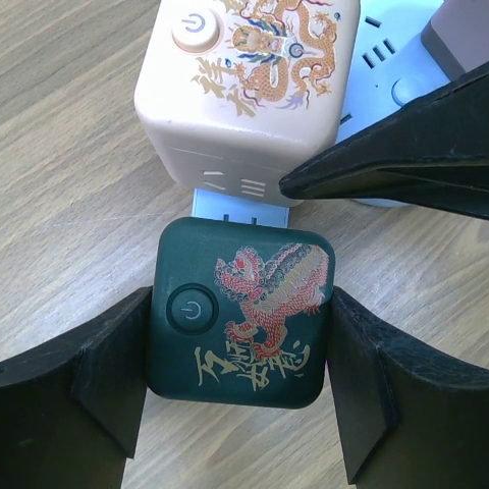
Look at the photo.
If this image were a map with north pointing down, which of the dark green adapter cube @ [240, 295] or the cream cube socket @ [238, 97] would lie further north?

the dark green adapter cube

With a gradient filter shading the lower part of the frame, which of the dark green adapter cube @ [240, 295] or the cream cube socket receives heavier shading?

the dark green adapter cube

